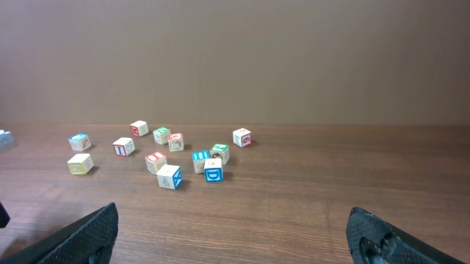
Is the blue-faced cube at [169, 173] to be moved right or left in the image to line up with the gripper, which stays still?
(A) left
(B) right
(B) right
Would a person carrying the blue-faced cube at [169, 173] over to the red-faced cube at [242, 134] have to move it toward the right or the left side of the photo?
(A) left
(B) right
(B) right
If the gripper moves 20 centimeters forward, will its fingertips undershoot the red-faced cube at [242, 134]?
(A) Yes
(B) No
(A) Yes
